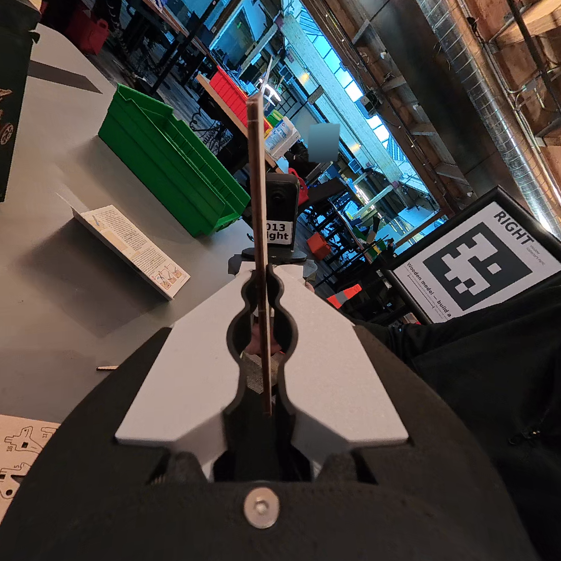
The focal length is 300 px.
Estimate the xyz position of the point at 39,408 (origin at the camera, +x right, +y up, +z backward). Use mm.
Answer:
(-193, -103, -219)

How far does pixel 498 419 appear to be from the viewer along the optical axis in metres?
0.313

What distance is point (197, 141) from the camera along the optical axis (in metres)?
0.746

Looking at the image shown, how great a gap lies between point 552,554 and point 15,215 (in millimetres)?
580

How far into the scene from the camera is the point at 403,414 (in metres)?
0.068

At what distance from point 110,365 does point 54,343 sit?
5.4 cm

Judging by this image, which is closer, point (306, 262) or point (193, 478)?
point (193, 478)

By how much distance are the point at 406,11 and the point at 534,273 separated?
433.5 cm

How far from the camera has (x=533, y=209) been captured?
13.702ft

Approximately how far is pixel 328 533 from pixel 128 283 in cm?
40.4

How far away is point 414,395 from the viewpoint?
7.3 centimetres

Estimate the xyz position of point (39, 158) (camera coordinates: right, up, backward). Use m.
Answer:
(-0.336, 0.166, -0.407)

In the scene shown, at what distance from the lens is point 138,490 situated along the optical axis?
0.156 feet

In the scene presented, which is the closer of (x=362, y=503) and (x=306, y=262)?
(x=362, y=503)

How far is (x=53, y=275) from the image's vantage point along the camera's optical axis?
30.6 cm

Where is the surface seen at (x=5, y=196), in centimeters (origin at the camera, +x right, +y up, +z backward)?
(-29.3, 8.7, -30.7)

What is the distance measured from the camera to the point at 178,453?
5.8 centimetres

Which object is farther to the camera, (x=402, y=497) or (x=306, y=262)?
(x=306, y=262)

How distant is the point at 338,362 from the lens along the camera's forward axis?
8.2 cm

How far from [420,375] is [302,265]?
0.776 feet

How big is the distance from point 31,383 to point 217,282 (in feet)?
1.207
